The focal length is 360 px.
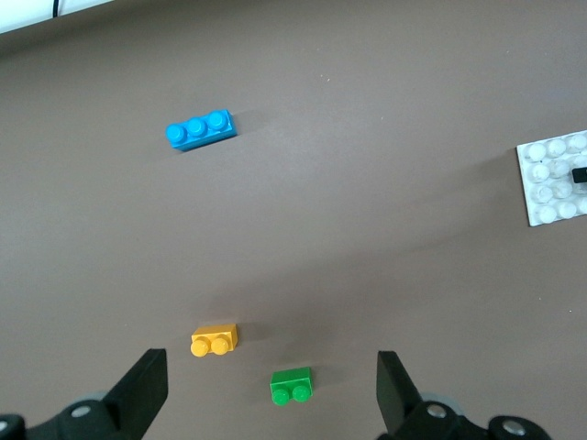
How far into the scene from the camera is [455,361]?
22.74 inches

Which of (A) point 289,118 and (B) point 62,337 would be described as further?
(B) point 62,337

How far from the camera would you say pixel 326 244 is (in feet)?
1.863

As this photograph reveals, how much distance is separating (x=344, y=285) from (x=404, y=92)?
0.316 m

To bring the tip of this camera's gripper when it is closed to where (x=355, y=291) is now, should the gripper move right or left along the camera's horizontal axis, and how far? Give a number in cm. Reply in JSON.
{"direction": "right", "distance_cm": 10.5}

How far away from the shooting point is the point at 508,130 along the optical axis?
0.547m

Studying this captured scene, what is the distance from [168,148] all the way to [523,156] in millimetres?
552

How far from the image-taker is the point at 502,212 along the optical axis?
55.7cm

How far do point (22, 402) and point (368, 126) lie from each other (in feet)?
2.423

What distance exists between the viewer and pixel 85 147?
1.853 feet

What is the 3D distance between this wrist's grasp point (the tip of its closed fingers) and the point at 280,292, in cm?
41.5

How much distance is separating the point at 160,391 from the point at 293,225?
1.404 feet

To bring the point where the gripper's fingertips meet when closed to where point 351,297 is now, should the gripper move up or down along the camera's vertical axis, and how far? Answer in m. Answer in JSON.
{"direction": "down", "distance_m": 0.056}

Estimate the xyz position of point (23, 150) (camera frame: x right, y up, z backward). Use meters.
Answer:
(-0.440, 0.118, -0.567)

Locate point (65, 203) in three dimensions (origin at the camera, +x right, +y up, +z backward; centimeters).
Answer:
(-37.5, 3.4, -57.3)

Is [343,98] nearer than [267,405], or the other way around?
[343,98]

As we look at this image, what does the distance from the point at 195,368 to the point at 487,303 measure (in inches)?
19.25

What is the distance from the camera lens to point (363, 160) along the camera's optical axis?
55.6 centimetres

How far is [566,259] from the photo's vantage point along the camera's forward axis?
56.0 centimetres

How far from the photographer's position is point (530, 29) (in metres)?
0.533

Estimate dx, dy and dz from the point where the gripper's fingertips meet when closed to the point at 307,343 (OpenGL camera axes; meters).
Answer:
(0.029, -0.133, -0.417)

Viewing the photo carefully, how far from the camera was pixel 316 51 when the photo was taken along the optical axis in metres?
0.543

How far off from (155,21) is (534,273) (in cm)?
71.6

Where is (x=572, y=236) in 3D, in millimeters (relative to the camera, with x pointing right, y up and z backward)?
(438, -19, -557)
